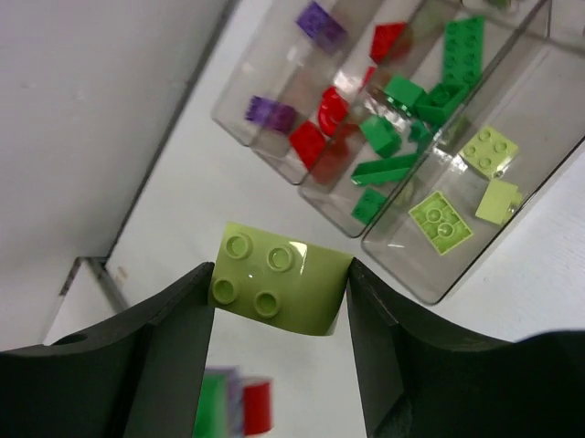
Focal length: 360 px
Fingers open to 50 mm. Is the square green brick at column 488, row 151 narrow enough for them? Answer yes or no.
Yes
With the green lego at column 435, row 216 as the goal, is the required motion of the purple lego at column 327, row 34 to the left or to the right in the image?
Right
Would you say the green lego at column 435, row 216 is narrower than 80 mm? Answer yes or no.
Yes
To reach the purple lego at column 327, row 34 in this image, which way should the lime brick at column 503, row 196 go vertically?
Up
Horizontal position check: is the purple lego at column 327, row 34 right or left of the lime brick at column 503, row 196 in the image?
Left
Does the square green brick at column 488, row 151 have to move left or right to be centred horizontally in the picture?
Left
Image-space vertical direction needed to move the purple lego at column 327, row 34 onto the green lego at column 435, row 216: up or down?
Down
